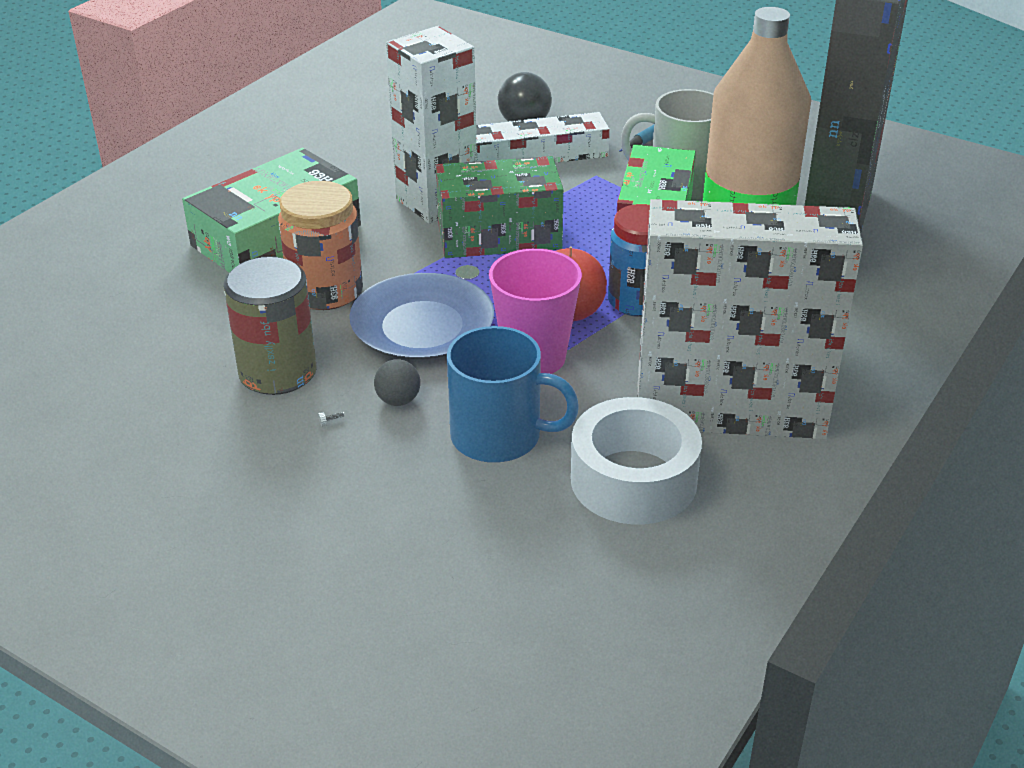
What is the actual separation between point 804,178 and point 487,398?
2.019 feet

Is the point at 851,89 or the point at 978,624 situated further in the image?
the point at 851,89

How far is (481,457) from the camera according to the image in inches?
46.48

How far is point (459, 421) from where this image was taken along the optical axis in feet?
3.840

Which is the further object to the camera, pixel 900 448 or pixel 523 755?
pixel 900 448

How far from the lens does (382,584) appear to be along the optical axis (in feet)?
3.509

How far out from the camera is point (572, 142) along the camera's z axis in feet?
5.199

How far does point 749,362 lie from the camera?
1.159 meters

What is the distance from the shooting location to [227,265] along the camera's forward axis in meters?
1.411

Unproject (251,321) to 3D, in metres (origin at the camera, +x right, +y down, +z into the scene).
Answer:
(-0.233, -0.056, 1.201)

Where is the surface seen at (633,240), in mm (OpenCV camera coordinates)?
(117, -138, 1294)

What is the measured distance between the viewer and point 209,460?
1.186 meters

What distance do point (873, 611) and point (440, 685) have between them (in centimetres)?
47.4

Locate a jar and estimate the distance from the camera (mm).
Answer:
[322,241], 1306 mm

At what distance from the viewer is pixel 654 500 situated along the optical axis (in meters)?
1.106

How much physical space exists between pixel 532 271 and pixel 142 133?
1778 millimetres

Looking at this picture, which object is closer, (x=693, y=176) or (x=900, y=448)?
(x=900, y=448)

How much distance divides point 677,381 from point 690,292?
95mm
